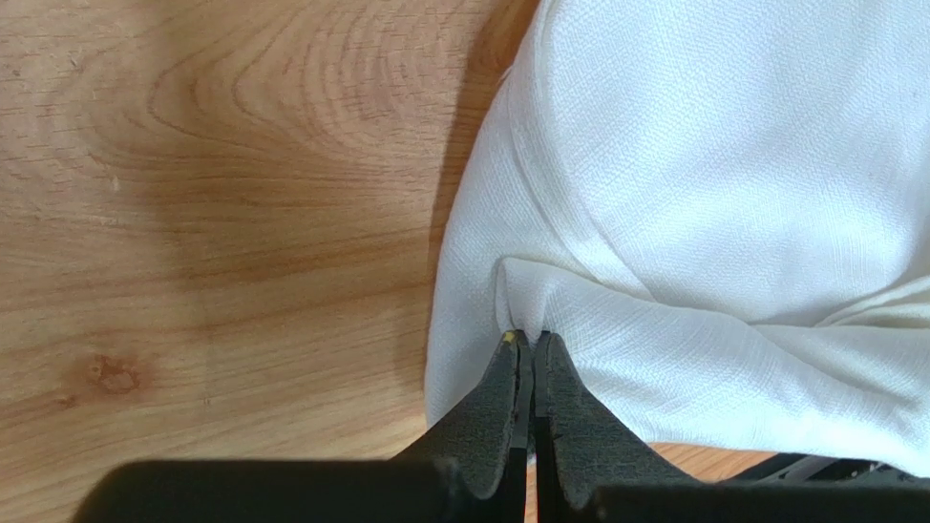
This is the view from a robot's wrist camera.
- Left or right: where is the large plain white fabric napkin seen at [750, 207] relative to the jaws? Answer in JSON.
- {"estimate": "right"}
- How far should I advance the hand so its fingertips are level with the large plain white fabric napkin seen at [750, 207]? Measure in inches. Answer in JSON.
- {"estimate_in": 2.1}
